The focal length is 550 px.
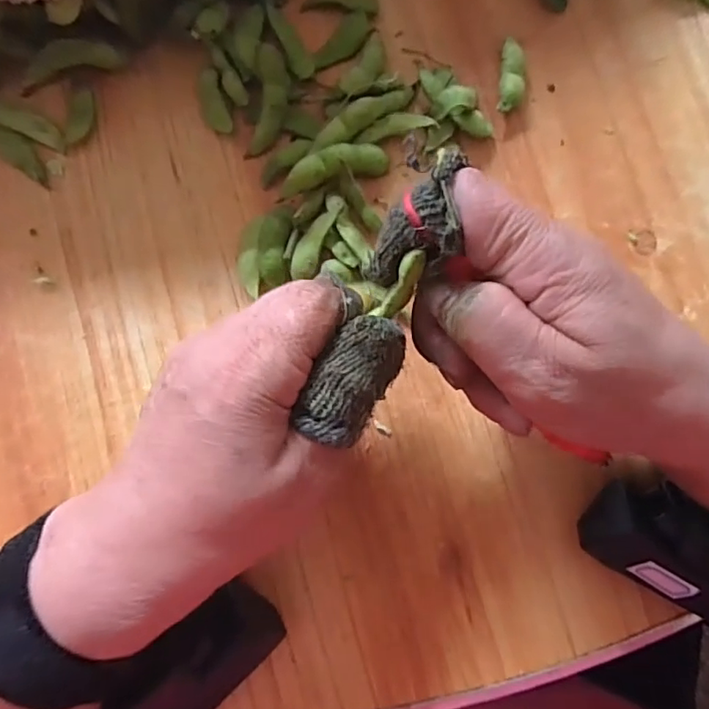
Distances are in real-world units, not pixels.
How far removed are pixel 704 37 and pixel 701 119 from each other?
0.154 feet

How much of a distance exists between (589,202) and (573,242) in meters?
0.125

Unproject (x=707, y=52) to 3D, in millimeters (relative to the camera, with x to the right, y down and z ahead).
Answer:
(188, -161, 282)

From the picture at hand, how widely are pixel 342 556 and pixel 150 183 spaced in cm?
19.2

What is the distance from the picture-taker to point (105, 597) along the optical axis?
0.171 metres

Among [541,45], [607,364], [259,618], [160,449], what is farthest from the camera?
[541,45]

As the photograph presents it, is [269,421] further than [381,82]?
No

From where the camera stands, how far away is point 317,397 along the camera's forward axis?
0.599 feet

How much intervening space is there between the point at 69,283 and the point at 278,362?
0.452ft

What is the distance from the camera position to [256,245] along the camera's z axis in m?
0.257

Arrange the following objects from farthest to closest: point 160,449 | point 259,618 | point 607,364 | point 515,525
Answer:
point 515,525, point 259,618, point 160,449, point 607,364

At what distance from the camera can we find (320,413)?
182 mm

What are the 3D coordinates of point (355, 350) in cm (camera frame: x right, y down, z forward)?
(0.1, -0.1, 18.6)

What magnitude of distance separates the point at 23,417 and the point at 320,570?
0.478 ft

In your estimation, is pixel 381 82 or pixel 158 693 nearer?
pixel 158 693

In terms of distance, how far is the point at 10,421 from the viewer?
9.93 inches

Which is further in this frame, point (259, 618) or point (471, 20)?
point (471, 20)

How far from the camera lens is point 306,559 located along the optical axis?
0.810 feet

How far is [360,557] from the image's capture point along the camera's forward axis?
246 mm

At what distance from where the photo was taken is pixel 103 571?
0.173 meters

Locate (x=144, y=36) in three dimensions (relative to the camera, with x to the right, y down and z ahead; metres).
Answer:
(-0.098, -0.149, 0.268)

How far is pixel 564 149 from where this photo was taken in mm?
273
